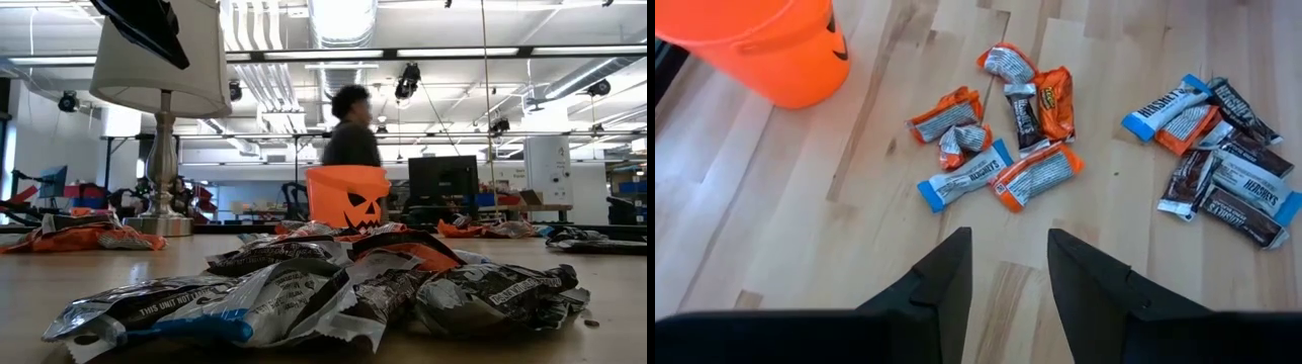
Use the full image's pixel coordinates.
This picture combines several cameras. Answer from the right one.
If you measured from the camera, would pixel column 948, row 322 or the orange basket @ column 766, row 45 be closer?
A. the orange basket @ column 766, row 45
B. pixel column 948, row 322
B. pixel column 948, row 322
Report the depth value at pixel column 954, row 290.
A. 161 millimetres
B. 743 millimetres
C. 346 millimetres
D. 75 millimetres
D. 75 millimetres
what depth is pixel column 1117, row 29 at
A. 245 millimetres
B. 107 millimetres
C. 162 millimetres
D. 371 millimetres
D. 371 millimetres
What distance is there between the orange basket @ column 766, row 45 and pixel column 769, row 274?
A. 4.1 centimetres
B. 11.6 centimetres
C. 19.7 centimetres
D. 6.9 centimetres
C. 19.7 centimetres
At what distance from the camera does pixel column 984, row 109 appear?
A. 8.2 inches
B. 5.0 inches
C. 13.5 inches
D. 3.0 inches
C. 13.5 inches
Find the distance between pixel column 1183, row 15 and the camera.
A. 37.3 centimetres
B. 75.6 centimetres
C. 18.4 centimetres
A. 37.3 centimetres
